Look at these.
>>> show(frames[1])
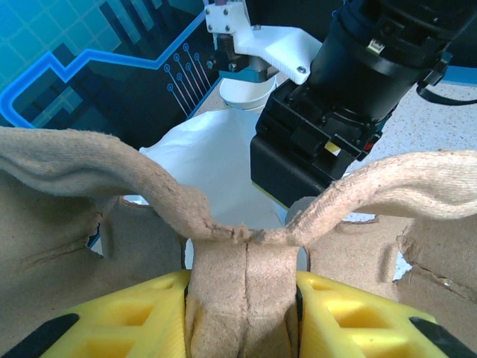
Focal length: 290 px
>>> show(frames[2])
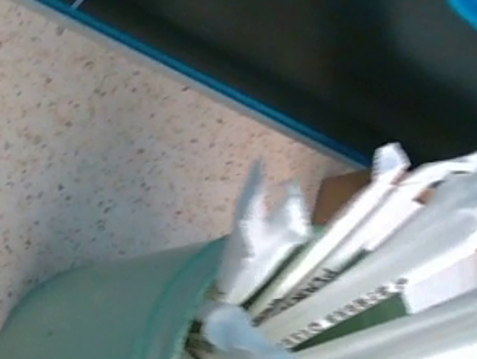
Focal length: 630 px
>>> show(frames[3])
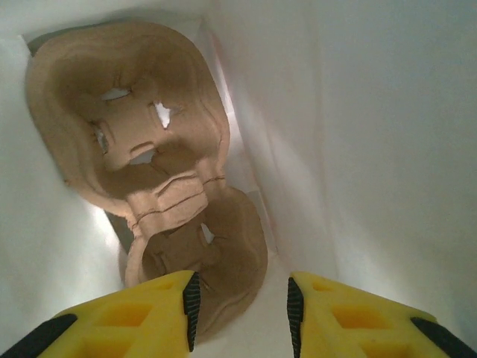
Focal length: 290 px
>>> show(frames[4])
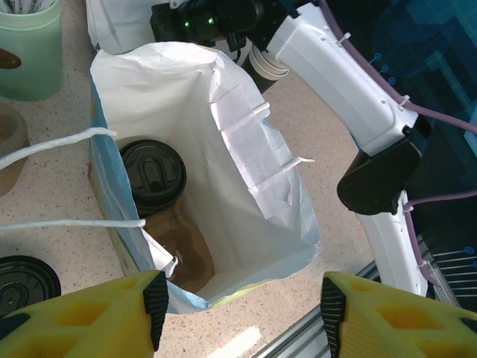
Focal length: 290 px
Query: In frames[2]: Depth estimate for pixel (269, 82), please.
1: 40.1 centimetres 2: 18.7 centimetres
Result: 1: 40.1 centimetres
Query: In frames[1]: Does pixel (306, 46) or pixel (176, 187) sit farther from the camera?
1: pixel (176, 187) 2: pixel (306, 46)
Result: 2: pixel (306, 46)
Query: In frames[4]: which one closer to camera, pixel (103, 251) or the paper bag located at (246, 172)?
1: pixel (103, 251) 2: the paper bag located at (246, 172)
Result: 2: the paper bag located at (246, 172)
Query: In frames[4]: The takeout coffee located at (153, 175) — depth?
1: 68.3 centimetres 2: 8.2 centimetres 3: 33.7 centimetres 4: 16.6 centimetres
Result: 3: 33.7 centimetres
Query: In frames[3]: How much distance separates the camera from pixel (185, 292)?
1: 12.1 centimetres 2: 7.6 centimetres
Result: 2: 7.6 centimetres
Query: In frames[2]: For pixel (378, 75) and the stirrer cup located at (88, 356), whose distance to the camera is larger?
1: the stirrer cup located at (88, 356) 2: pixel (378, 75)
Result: 2: pixel (378, 75)
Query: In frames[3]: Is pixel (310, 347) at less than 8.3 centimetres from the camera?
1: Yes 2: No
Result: 1: Yes
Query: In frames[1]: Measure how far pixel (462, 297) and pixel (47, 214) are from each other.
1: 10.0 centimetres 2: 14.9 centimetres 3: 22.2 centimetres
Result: 2: 14.9 centimetres
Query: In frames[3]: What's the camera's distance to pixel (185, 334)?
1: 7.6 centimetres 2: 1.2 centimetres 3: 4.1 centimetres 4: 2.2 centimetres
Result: 1: 7.6 centimetres
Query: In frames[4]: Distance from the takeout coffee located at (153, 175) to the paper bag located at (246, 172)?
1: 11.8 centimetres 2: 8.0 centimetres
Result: 1: 11.8 centimetres
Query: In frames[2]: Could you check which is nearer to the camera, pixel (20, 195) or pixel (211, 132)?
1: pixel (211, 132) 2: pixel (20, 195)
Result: 2: pixel (20, 195)
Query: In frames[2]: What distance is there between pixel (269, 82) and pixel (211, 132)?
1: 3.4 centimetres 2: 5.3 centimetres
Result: 2: 5.3 centimetres
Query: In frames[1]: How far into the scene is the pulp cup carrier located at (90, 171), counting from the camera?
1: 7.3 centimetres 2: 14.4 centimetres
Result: 1: 7.3 centimetres
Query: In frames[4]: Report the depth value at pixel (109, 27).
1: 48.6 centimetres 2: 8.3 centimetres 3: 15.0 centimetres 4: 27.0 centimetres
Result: 1: 48.6 centimetres
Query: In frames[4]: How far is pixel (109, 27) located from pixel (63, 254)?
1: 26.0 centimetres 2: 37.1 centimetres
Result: 2: 37.1 centimetres
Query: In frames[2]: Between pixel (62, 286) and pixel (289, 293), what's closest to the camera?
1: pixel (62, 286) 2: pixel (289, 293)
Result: 2: pixel (289, 293)
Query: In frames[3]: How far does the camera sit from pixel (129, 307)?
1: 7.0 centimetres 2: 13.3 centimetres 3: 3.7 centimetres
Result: 1: 7.0 centimetres
